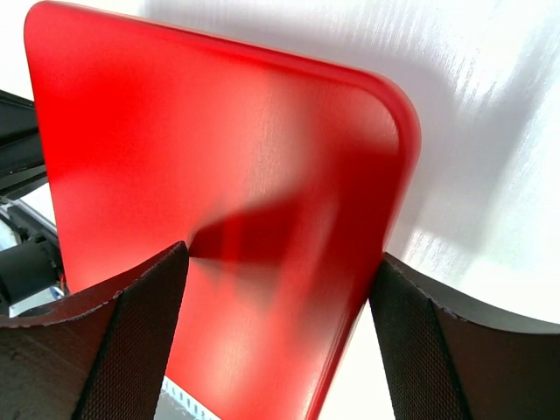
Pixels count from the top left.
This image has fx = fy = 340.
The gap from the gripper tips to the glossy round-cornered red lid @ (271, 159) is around 50 millimeters.
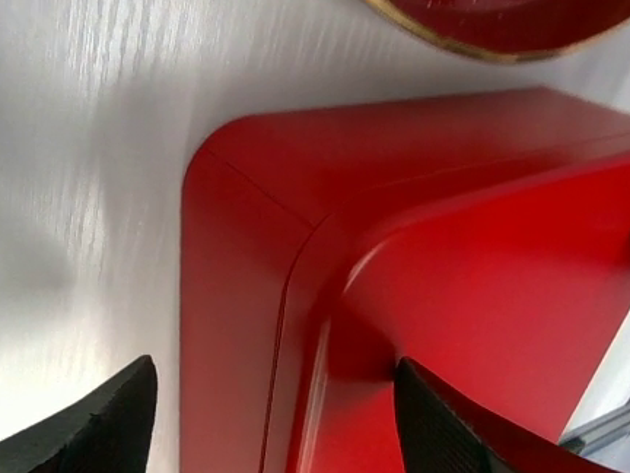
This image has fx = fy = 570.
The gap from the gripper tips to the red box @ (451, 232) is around 56 millimeters.
